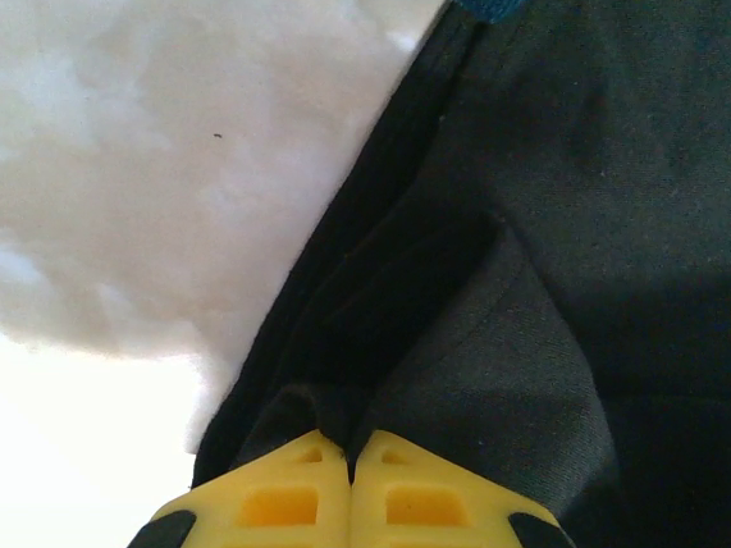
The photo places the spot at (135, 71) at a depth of 0.08 m.
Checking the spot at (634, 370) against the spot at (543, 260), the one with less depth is the spot at (543, 260).
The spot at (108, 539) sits 0.11 m from the camera.
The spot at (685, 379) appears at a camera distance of 0.17 m.
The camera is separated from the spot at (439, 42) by 0.10 m.
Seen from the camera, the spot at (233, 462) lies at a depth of 0.11 m.
